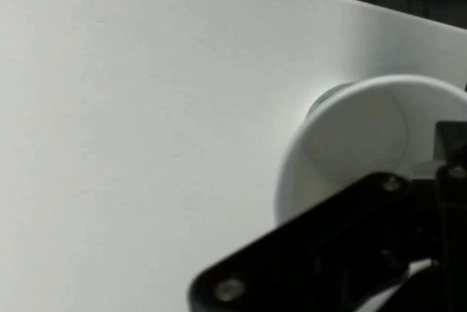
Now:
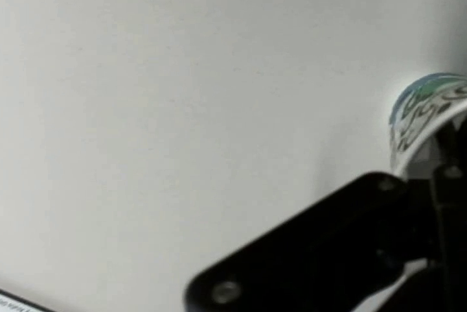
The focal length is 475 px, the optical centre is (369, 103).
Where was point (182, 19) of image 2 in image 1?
[103, 23]
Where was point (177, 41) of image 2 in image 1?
[95, 43]
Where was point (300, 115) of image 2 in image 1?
[218, 128]
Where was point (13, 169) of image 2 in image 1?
out of view
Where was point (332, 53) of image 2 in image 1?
[254, 67]
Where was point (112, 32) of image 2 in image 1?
[27, 29]
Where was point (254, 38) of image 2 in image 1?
[175, 47]
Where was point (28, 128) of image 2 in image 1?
out of view
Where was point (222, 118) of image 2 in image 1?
[136, 125]
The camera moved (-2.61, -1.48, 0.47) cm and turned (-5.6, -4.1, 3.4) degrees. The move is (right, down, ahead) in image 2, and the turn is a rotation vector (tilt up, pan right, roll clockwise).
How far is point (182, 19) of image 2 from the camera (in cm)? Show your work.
Match in image 1: (103, 23)
Lens distortion: small
Corrected for the turn = (103, 23) rotated by (5.6, 4.1, -3.4) degrees = (136, -7)
Shift in x = 136 − 182 = -46 px
Pixels from centre = 136 − 369 = -233 px
Depth = (focal length × move right − pixels from centre × move ahead) ÷ shift = (475 × (-2.61) − (-233) × 0.47) ÷ (-46) = (-1239.75 − (-109.51)) ÷ (-46) = -1130.24 ÷ (-46) = 24.6 cm
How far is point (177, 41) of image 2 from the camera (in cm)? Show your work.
Match in image 1: (95, 43)
Lens distortion: small
Corrected for the turn = (95, 43) rotated by (5.6, 4.1, -3.4) degrees = (131, 13)
Shift in x = 131 − 177 = -46 px
Pixels from centre = 131 − 369 = -238 px
Depth = (focal length × move right − pixels from centre × move ahead) ÷ shift = (475 × (-2.61) − (-238) × 0.47) ÷ (-46) = (-1239.75 − (-111.86)) ÷ (-46) = -1127.89 ÷ (-46) = 24.5 cm
